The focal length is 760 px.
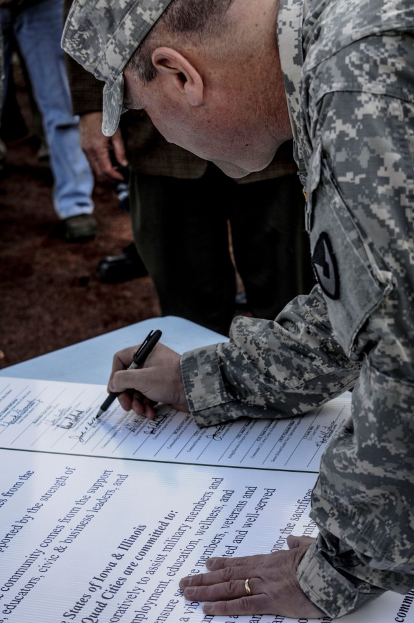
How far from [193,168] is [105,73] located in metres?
1.00

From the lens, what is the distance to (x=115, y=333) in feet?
5.08

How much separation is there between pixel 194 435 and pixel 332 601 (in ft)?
1.36

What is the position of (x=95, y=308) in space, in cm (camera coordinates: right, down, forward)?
(-52, -1, 356)

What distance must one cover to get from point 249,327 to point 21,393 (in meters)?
0.43

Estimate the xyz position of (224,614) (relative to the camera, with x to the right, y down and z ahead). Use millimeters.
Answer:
(20, 351, 877)

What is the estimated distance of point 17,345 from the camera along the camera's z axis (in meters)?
3.30

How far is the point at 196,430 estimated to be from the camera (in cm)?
123

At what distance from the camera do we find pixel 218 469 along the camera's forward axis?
3.67 ft

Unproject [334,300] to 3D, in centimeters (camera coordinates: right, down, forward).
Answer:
(13, -1, 79)

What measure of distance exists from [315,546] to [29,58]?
3.47m

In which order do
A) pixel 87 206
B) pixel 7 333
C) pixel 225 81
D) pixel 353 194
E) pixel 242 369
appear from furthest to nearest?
1. pixel 87 206
2. pixel 7 333
3. pixel 242 369
4. pixel 225 81
5. pixel 353 194

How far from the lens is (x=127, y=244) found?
414cm

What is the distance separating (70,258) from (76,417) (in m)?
2.89

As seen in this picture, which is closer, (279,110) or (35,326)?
(279,110)

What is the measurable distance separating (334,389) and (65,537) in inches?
18.3

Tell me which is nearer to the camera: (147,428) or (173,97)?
(173,97)

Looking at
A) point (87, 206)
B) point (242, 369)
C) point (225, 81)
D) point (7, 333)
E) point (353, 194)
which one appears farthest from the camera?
point (87, 206)

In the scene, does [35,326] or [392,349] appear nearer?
[392,349]

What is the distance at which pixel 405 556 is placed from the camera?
2.66ft

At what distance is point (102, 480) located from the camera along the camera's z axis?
1109 mm

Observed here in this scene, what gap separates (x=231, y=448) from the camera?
117cm

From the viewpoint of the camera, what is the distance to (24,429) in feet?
4.12
